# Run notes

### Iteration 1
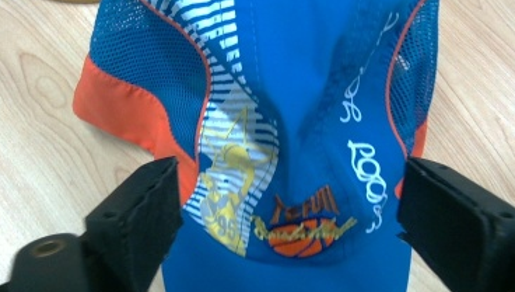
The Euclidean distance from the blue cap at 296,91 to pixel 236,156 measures 4 centimeters.

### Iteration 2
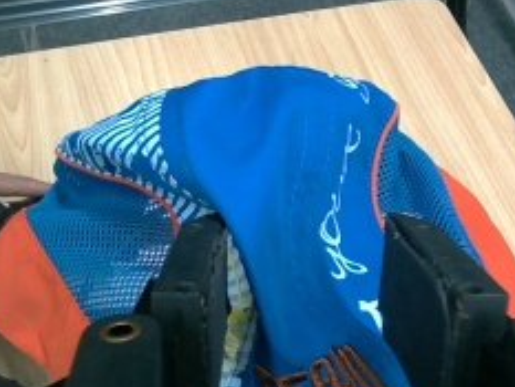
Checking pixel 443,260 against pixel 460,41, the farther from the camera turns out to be pixel 460,41.
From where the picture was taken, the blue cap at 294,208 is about 13 centimeters away.
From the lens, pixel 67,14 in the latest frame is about 127 centimeters away.
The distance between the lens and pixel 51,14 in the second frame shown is 126 centimeters.
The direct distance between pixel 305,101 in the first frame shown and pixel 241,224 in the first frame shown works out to 7 centimeters.
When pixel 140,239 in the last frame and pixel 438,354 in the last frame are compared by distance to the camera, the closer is pixel 438,354 in the last frame.
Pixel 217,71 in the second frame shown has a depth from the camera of 47 centimeters.
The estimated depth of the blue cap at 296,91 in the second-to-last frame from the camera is 10 centimeters.
